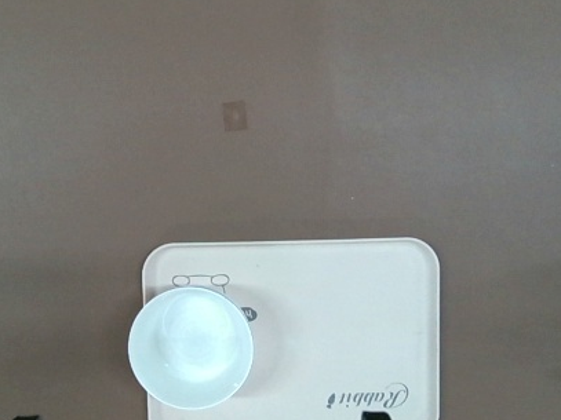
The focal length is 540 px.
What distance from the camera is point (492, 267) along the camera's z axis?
0.572 meters

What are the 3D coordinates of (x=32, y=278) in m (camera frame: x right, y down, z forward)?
(-0.263, 0.073, 0.544)

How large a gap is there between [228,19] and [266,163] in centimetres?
15.1

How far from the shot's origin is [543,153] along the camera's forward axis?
57.0 centimetres

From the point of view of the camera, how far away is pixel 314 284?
56.1cm

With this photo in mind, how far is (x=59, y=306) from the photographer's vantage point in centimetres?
54.7

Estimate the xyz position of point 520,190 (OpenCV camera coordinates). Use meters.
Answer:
(0.246, -0.020, 0.570)

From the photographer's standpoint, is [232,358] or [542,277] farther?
[542,277]

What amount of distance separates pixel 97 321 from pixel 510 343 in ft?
1.435

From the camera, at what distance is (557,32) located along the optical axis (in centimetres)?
56.4

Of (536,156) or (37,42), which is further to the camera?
(536,156)

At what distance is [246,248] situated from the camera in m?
0.555

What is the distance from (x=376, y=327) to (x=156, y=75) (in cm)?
34.7

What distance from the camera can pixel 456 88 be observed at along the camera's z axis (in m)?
0.561

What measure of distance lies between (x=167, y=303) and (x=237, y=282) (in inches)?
3.03

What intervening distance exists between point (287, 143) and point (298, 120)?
26 mm

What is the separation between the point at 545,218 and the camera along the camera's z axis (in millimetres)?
573

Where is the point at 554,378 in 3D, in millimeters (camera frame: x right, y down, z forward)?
(289, 178, 582)

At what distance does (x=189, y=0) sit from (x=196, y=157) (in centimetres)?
15.9

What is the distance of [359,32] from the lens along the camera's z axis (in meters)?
0.552
